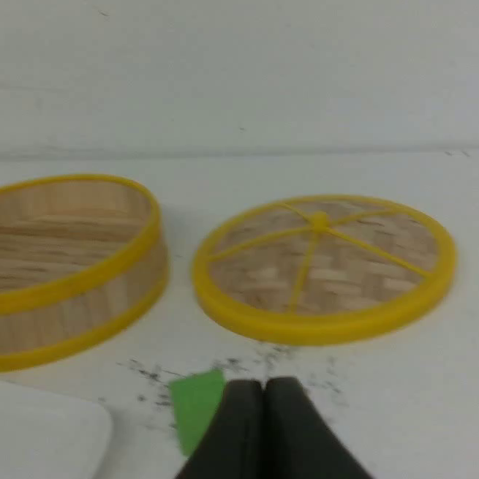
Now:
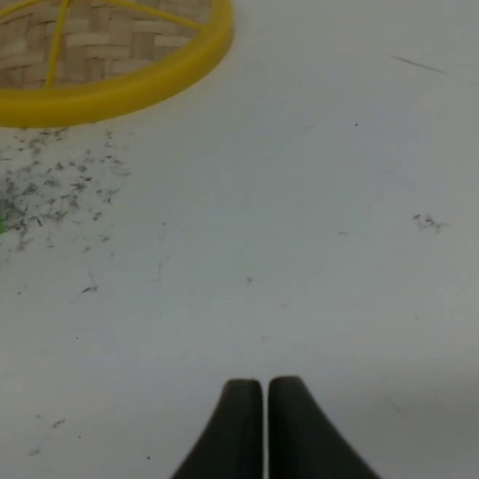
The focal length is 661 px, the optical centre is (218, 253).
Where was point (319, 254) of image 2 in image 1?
out of view
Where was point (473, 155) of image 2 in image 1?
out of view
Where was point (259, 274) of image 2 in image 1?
out of view
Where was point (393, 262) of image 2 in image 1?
out of view
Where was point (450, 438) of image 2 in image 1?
out of view
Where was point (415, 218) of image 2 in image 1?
out of view
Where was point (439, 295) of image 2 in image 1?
out of view
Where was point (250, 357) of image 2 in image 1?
out of view
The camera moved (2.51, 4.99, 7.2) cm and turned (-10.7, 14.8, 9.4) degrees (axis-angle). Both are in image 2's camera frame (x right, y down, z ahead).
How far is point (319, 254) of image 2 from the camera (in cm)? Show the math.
Same point in image 1: out of view, so can't triangulate
Depth ≈ 27.4 cm
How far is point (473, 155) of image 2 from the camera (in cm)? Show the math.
Same point in image 1: out of view, so can't triangulate
Depth ≈ 30.9 cm
